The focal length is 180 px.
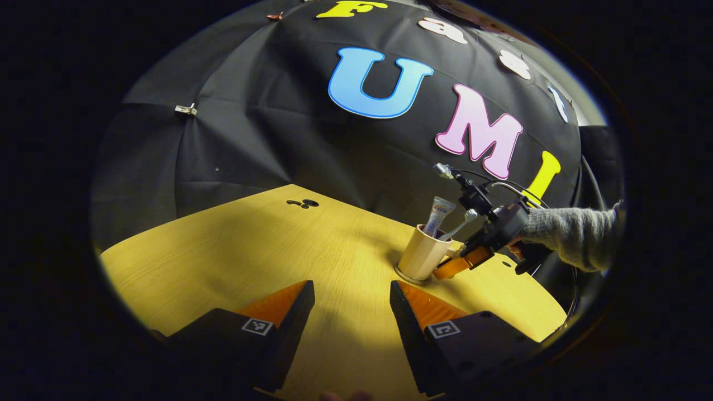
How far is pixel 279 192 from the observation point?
22.18 inches

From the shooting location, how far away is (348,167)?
625 millimetres

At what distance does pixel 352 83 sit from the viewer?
466 millimetres

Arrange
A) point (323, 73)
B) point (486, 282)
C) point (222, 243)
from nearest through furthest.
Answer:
1. point (222, 243)
2. point (486, 282)
3. point (323, 73)

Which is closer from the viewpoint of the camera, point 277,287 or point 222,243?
point 277,287

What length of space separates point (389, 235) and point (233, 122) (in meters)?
0.719

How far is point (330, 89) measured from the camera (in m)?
0.480

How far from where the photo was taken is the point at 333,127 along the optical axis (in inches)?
21.89

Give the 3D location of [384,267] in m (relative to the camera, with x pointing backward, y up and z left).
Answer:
(-0.341, -0.157, -0.057)

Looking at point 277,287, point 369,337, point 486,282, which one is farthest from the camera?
point 486,282

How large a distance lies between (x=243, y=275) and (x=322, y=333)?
139mm

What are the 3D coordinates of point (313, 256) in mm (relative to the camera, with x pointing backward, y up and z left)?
(-304, -116, 79)

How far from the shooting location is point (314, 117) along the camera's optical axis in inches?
21.42

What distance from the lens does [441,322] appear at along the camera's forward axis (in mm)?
74

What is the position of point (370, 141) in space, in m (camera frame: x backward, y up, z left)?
(-0.562, 0.222, -0.045)

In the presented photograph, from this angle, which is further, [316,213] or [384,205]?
[384,205]

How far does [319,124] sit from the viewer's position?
1.824 ft

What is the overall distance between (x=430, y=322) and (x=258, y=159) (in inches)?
28.20

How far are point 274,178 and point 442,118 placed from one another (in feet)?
2.177

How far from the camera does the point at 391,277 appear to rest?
31.4 centimetres

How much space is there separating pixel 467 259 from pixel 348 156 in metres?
0.506

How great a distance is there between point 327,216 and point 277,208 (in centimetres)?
14.7
